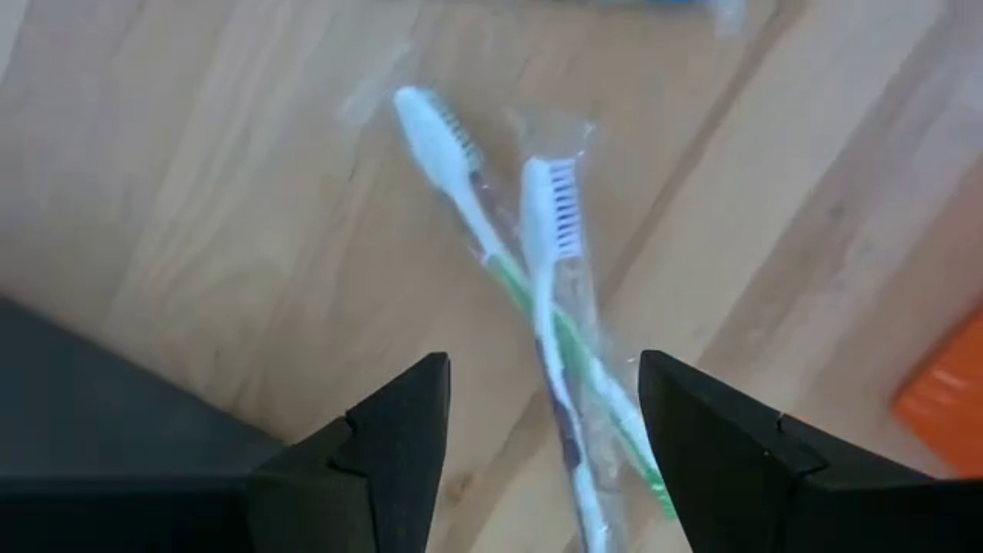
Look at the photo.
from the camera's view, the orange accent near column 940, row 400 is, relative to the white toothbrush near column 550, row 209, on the right.
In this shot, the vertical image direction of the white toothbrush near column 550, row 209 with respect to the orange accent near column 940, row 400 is up.
